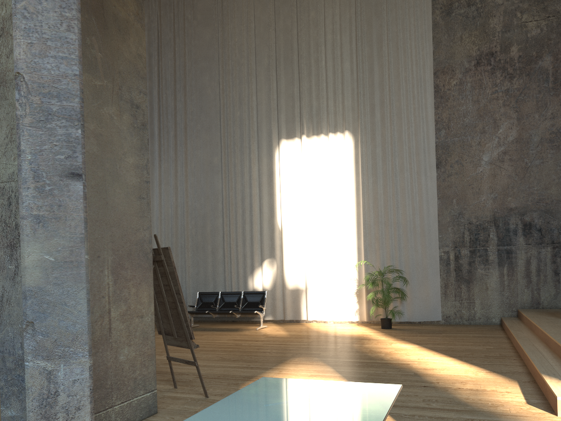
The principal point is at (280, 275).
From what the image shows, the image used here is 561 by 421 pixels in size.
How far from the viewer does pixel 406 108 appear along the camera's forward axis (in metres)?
10.6

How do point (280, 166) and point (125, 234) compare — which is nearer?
point (125, 234)

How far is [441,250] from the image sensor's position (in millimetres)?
10517

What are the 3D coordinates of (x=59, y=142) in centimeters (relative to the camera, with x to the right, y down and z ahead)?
(-117, -70, 255)

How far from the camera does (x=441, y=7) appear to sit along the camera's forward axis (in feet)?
34.2

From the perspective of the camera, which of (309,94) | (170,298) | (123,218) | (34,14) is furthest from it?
(309,94)

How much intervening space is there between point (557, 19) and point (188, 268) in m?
9.82

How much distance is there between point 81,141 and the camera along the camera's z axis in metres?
2.59

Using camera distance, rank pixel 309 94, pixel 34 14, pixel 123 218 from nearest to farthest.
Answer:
pixel 34 14
pixel 123 218
pixel 309 94

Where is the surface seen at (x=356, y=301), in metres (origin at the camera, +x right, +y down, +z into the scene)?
(1.76, 0.60, 11.06)

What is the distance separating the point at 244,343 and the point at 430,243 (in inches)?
185

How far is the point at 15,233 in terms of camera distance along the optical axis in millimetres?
3530

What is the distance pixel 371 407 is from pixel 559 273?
29.2 ft

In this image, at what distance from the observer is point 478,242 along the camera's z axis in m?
10.2

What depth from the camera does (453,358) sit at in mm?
6628

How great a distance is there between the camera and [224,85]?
12.2 meters

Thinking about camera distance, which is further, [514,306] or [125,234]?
[514,306]

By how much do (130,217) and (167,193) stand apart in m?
9.01

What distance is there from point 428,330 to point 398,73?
5650mm

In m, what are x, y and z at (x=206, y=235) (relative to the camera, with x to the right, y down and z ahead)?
(-1.90, -1.03, 12.38)

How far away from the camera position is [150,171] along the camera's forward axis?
42.5 ft

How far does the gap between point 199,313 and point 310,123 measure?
519cm

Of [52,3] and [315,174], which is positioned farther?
[315,174]
